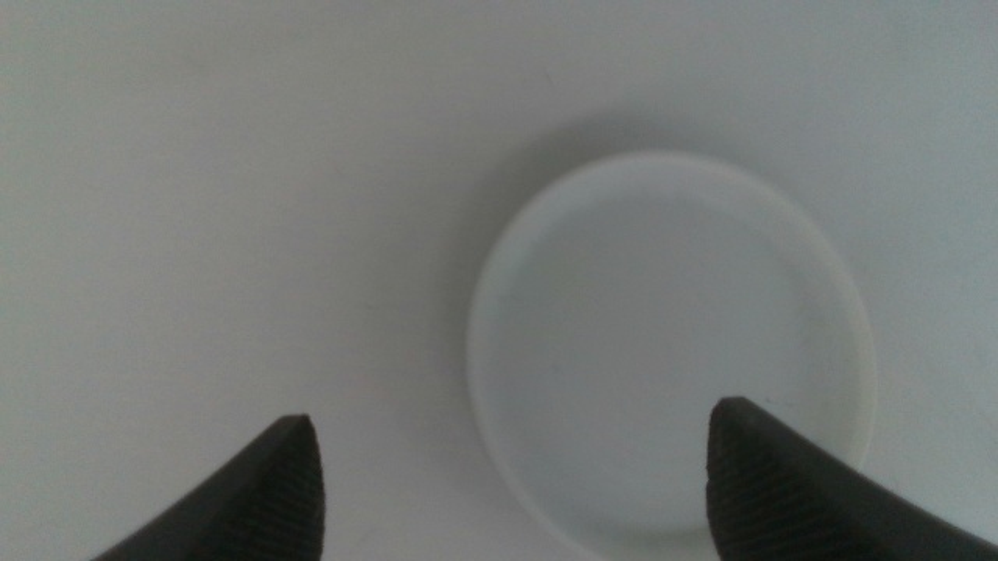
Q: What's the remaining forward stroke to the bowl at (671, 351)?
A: That'd be 20 cm.
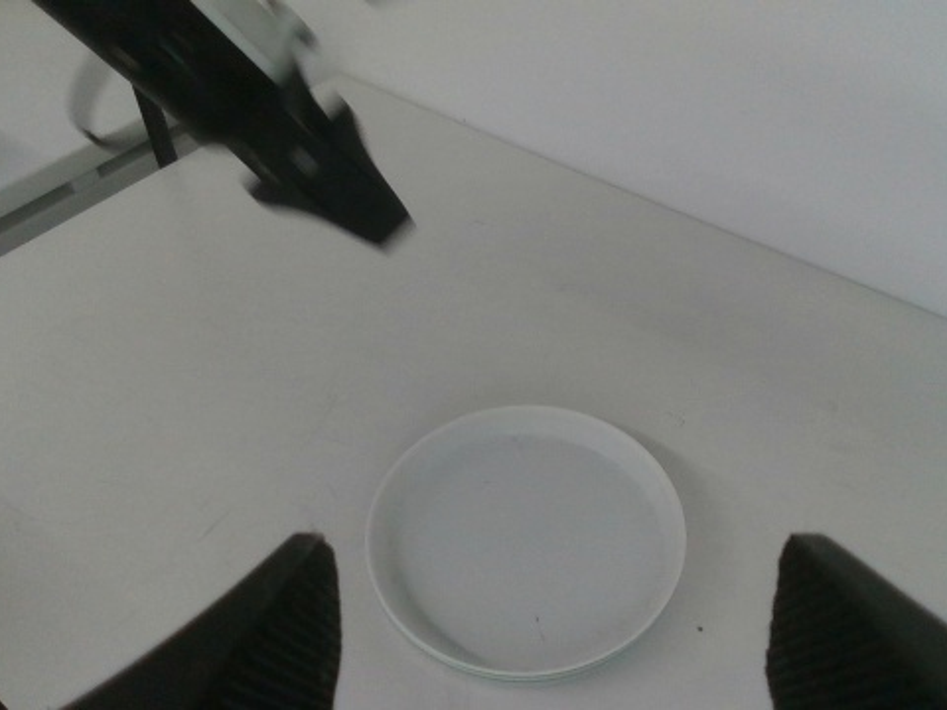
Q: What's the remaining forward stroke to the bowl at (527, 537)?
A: That'd be 37 cm.
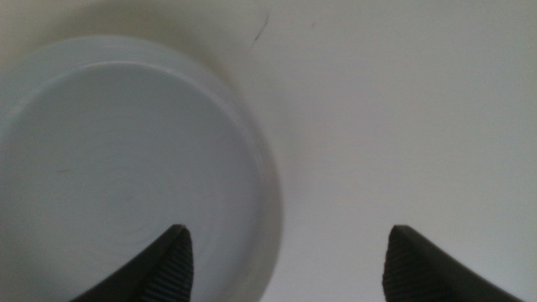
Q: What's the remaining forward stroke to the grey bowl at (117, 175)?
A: That'd be 9 cm.
